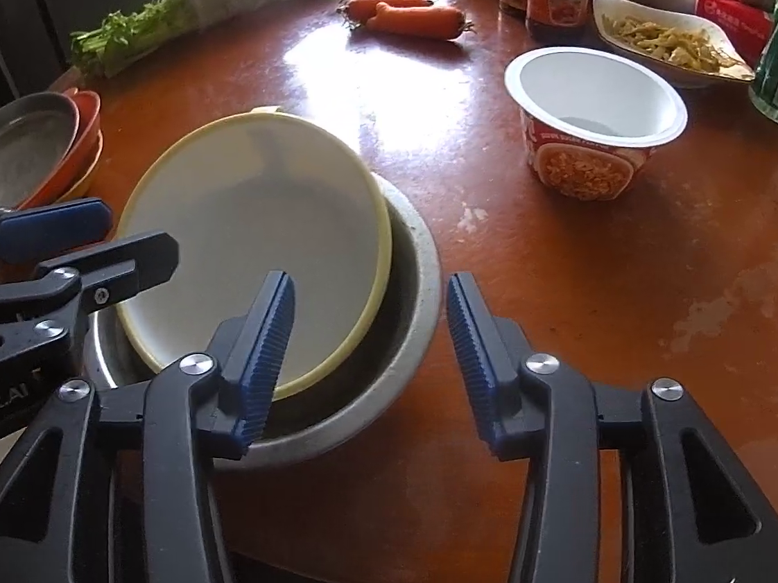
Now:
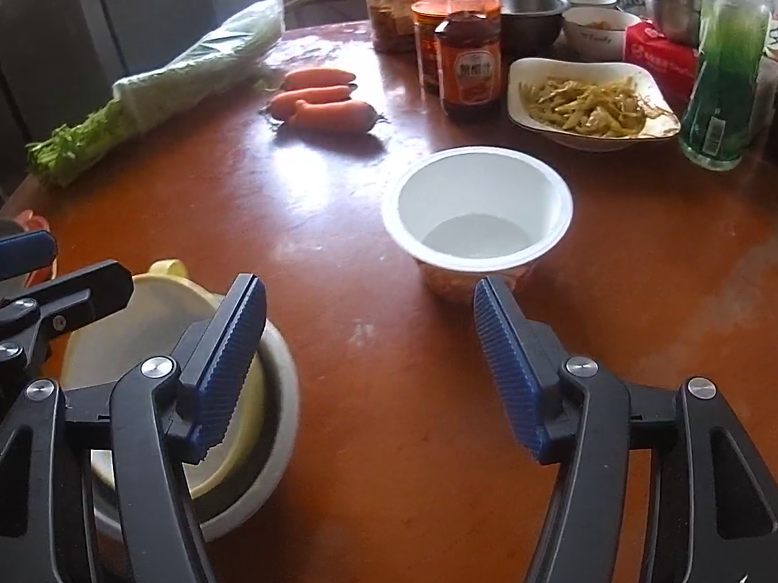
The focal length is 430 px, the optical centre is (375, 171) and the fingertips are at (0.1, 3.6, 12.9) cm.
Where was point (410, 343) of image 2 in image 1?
[525, 232]
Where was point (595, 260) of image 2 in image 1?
[690, 176]
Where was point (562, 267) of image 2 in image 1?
[663, 175]
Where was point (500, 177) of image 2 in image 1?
[613, 77]
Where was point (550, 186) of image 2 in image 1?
[662, 91]
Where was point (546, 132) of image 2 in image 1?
[638, 55]
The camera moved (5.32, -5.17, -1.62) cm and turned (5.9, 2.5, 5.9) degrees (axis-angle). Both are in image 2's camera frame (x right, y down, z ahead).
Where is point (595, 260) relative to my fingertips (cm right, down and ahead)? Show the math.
Match in image 1: (690, 176)
Lens distortion: too large to triangulate
Depth ~ 25.3 cm
Right of the camera ~ 14.6 cm
Down from the camera ~ 6.0 cm
From the fingertips = (right, down, depth) - fingertips = (14.6, 6.0, 25.3) - (0.1, 3.6, 12.9) = (14.5, 2.4, 12.4) cm
Would closing now pinch that exact spot? no
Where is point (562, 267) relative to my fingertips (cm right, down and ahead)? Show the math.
Match in image 1: (663, 175)
Lens distortion: too large to triangulate
Depth ~ 25.4 cm
Right of the camera ~ 12.1 cm
Down from the camera ~ 6.3 cm
From the fingertips = (right, down, depth) - fingertips = (12.1, 6.3, 25.4) - (0.1, 3.6, 12.9) = (12.0, 2.7, 12.5) cm
Would closing now pinch that exact spot? no
